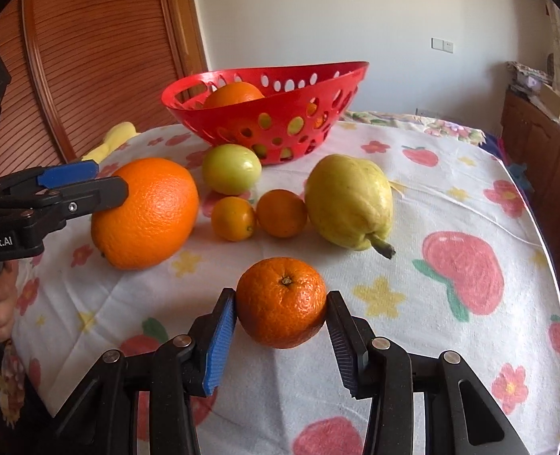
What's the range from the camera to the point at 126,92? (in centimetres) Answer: 75.2
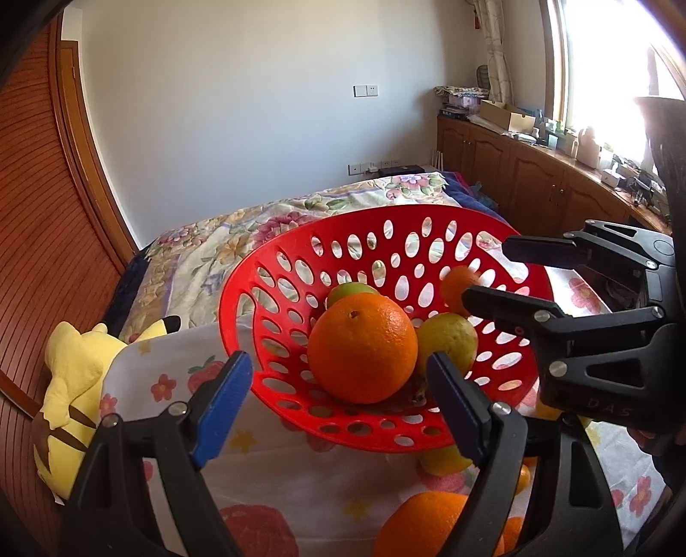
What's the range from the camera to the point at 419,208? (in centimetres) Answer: 26.0
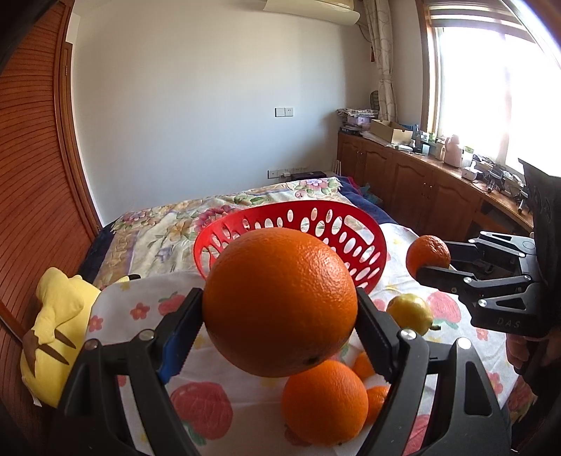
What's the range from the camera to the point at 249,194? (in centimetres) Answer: 120.8
